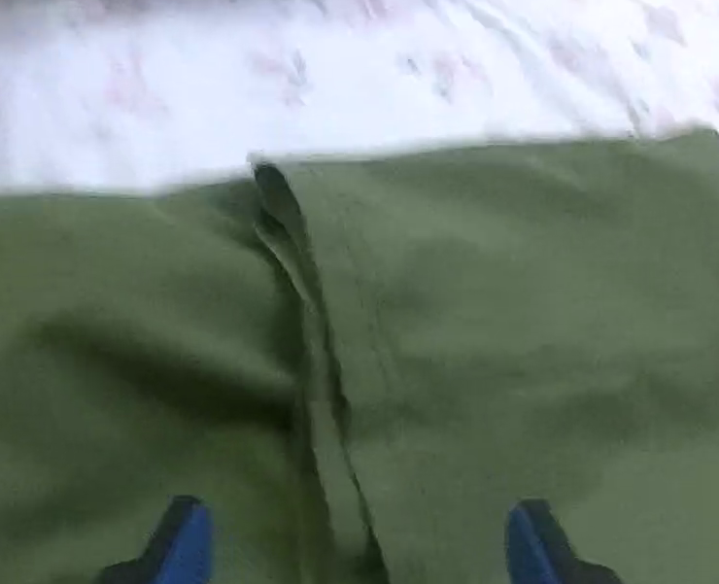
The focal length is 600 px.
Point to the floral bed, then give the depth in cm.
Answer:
[180, 62], 30.9 cm

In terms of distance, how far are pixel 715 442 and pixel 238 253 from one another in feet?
0.646

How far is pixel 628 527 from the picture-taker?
0.179 metres

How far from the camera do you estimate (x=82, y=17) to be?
318mm

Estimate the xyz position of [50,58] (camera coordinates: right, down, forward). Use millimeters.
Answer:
(-177, -140, 295)

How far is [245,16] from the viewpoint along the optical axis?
1.118 feet

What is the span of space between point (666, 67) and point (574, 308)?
0.941 feet

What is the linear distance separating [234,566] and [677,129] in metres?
0.362

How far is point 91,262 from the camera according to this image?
0.578 feet

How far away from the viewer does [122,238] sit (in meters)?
0.182

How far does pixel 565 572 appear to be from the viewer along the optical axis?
0.084 metres

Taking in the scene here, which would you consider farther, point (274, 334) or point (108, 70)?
point (108, 70)

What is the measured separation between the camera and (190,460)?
0.557 ft

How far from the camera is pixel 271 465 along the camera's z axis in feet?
0.566

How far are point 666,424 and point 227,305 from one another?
16.4 cm

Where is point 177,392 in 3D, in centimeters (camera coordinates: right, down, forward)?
(-5.5, 2.9, 17.2)

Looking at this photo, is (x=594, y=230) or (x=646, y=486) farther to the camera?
(x=594, y=230)

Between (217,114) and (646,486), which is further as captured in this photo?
(217,114)
